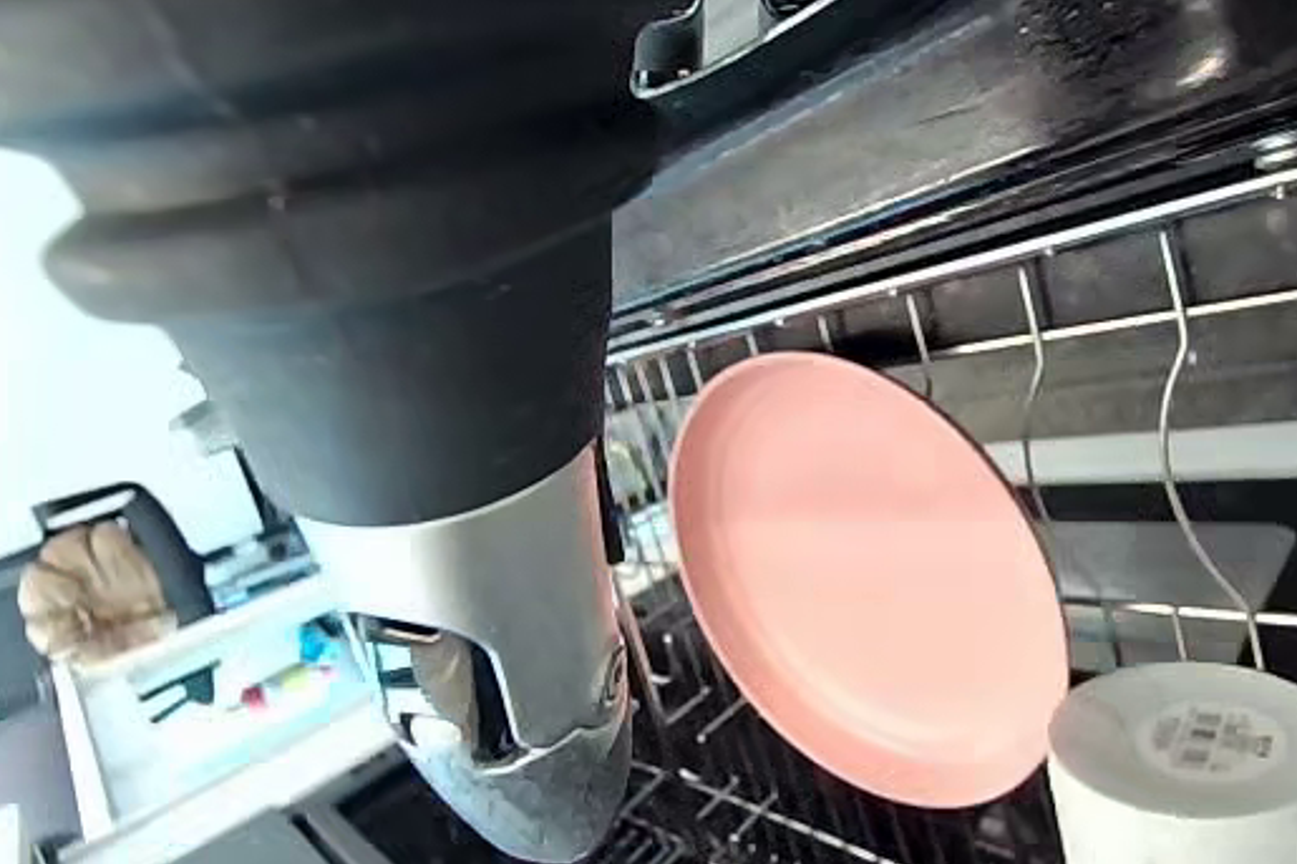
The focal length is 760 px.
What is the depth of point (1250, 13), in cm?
15.0
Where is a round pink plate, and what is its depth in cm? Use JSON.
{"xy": [857, 575], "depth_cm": 36.3}
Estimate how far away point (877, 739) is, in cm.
36.9
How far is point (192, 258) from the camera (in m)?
0.095
